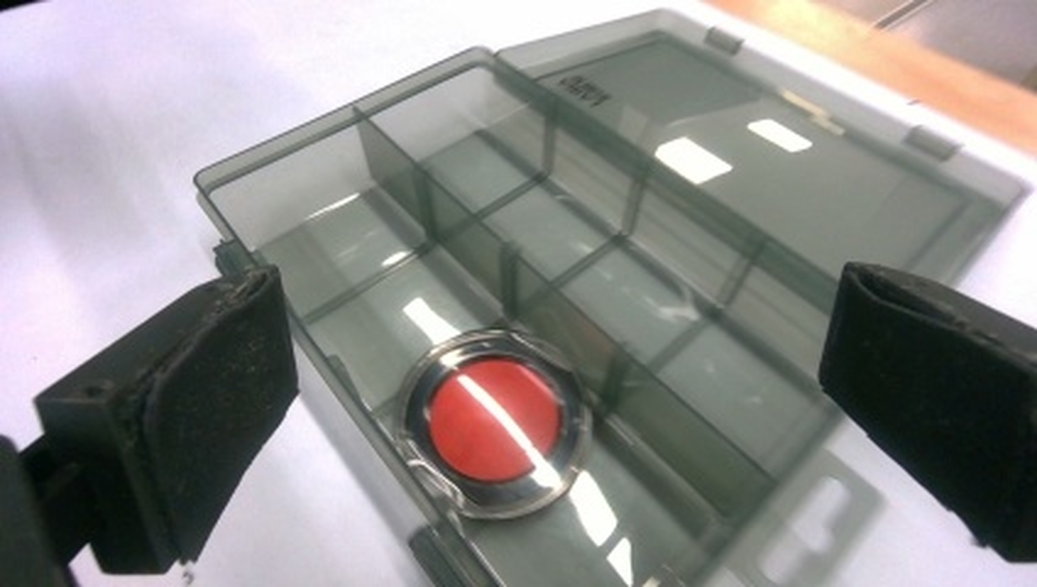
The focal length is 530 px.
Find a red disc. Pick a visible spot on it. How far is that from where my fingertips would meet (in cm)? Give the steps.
Where the fingertips would meet: pixel (559, 324), depth ~ 11.2 cm
Red disc: pixel (495, 414), depth ~ 17.2 cm
Ahead = object depth - fingertip depth = 17.2 - 11.2 = 6.0 cm
Right of the fingertips ~ -1.6 cm
Down from the fingertips ~ 3.3 cm
Total distance = sqrt(ahead**2 + right**2 + down**2) = sqrt(6.0**2 + (-1.6)**2 + 3.3**2) = 7.0 cm
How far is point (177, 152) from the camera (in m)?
0.253
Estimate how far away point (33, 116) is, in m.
0.271
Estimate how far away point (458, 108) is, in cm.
23.9
